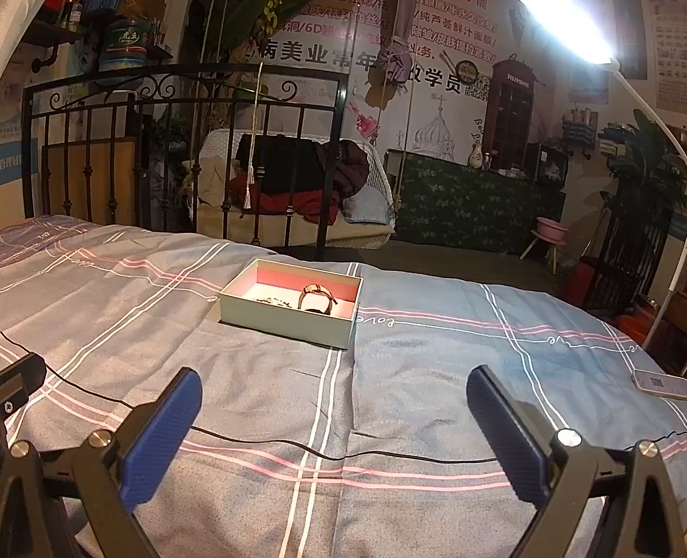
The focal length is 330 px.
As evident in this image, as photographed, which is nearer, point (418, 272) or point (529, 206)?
point (418, 272)

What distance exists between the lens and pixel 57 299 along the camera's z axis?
1.325ft

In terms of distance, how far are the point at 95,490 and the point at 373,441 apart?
28.9cm

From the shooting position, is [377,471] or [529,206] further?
[529,206]

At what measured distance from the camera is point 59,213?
3.070ft

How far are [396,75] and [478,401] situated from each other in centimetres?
273.7

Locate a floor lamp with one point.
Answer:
[568,29]

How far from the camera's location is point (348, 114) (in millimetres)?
2629

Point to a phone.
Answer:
[662,384]

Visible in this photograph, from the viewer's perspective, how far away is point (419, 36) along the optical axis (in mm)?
2410

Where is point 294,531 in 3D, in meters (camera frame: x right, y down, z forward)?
(-0.035, 0.194, 0.196)

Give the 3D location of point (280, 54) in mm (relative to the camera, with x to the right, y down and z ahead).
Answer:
(-523, -1917, 2308)

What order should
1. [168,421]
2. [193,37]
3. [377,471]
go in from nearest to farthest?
[168,421] → [377,471] → [193,37]

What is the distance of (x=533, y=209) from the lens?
2818 millimetres

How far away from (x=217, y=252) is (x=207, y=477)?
552mm

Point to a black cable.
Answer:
(292, 443)

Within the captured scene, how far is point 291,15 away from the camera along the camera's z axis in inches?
84.19

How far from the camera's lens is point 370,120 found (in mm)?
2684

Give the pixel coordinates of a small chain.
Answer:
[271, 300]

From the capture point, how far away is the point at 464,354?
466 mm

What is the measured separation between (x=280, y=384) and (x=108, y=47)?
5.725 ft

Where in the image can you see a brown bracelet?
[317, 297]
